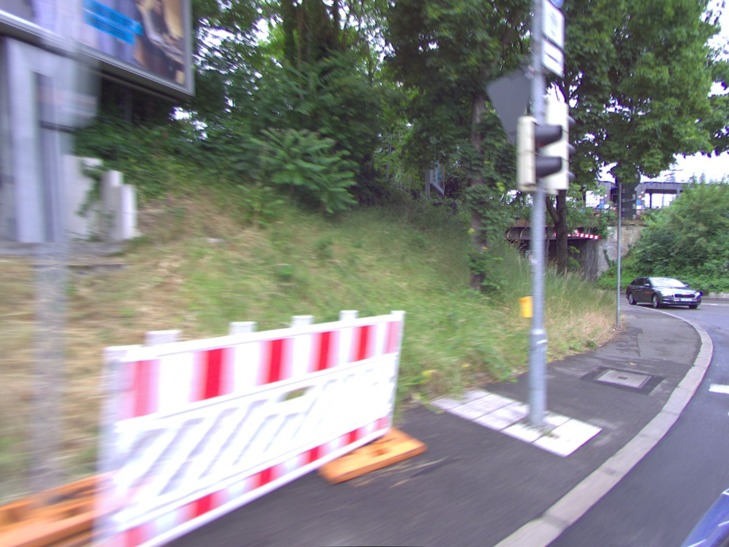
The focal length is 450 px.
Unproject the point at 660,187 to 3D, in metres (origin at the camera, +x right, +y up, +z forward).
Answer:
(27.40, 7.66, 41.18)

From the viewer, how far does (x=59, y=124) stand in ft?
7.81

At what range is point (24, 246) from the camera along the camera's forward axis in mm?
5620

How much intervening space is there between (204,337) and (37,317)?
160 cm

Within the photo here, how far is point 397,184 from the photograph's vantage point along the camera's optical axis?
1653 cm

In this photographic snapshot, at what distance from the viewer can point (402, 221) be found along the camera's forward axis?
12.4 metres

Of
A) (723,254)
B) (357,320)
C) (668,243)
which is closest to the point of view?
(357,320)

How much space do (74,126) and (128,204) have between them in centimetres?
487

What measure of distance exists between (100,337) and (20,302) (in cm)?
104

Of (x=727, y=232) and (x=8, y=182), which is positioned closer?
(x=8, y=182)

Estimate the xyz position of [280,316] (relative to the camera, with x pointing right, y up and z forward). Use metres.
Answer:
(-1.07, -0.52, 5.79)

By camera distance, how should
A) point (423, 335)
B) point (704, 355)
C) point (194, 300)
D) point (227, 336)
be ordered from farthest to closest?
point (704, 355), point (423, 335), point (194, 300), point (227, 336)

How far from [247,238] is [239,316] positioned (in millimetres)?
2652

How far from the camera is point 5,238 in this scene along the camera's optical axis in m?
6.10

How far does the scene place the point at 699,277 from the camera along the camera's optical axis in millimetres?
28713

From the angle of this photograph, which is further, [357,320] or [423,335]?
[423,335]

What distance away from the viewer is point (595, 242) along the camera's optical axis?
122 feet

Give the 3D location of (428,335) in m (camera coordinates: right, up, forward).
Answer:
(0.91, -0.84, 6.36)

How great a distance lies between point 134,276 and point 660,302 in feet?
73.4

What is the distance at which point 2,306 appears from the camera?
450 centimetres

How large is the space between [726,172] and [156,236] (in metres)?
35.6

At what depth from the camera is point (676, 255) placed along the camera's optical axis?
106ft

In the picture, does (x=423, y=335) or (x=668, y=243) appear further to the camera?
(x=668, y=243)
